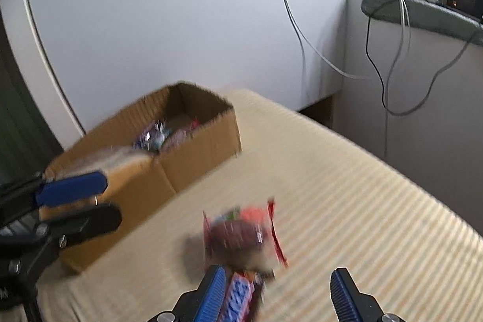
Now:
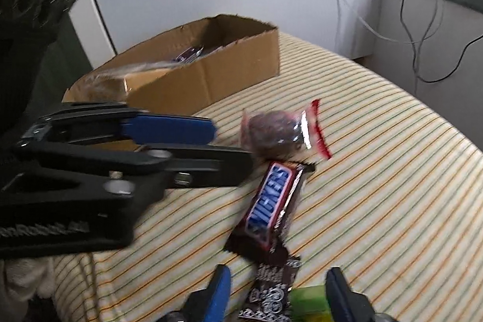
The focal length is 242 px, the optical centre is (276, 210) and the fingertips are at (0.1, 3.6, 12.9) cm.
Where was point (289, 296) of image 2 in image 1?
out of view
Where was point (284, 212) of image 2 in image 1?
[248, 319]
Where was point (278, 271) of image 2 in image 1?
out of view
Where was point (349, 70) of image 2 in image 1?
[312, 136]
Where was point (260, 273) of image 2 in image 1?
out of view
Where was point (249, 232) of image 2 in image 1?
out of view
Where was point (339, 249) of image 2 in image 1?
out of view
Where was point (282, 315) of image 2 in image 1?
out of view
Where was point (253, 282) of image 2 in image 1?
out of view
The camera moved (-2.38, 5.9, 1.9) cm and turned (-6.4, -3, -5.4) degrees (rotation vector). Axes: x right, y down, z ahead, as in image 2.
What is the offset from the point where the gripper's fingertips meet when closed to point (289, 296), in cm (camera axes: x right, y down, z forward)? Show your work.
In image 1: out of view, so can't triangulate
Depth ≈ 12.5 cm
Right of the camera ≈ 0.7 cm
Down from the camera ≈ 4.6 cm
From the fingertips = (right, down, depth) - fingertips = (0.7, 4.6, 12.5) - (0.1, 3.6, 12.9) = (0.6, 1.0, -0.4) cm
Would closing now pinch that exact spot? yes
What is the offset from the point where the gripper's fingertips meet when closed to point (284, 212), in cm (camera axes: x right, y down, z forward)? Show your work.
In image 1: (248, 319)
Lens distortion: too large to triangulate
Depth ≈ 14.8 cm
Right of the camera = (x - centre x) · depth / focal length = (284 - 276) · 14.8 / 242 = 0.5 cm
Down from the camera = (y - centre y) · depth / focal length = (212 - 210) · 14.8 / 242 = 0.1 cm
From the fingertips = (right, down, depth) - fingertips = (0.5, 0.1, 14.8) - (0.1, 3.6, 12.9) = (0.4, -3.5, 1.9) cm
Would closing now pinch that exact spot? no
